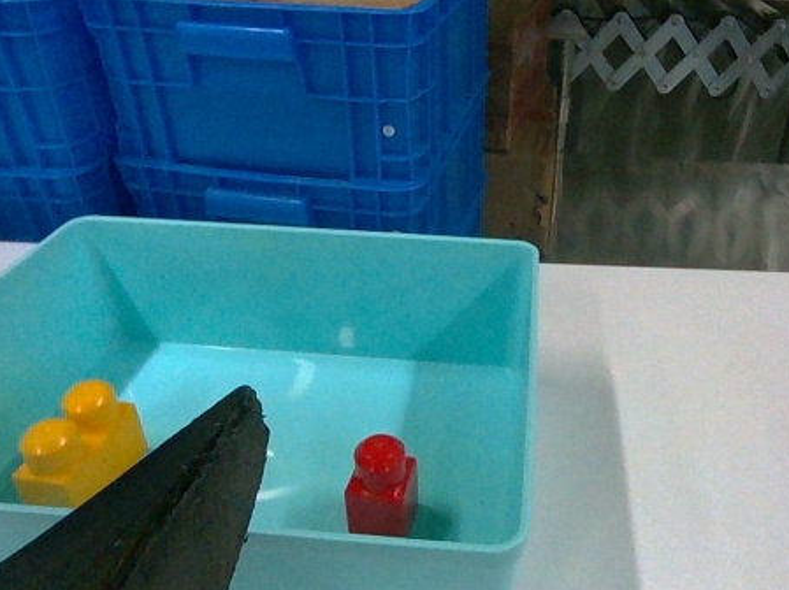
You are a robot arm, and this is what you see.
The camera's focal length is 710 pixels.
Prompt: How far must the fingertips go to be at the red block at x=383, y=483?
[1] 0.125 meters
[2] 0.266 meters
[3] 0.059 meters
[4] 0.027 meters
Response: 2

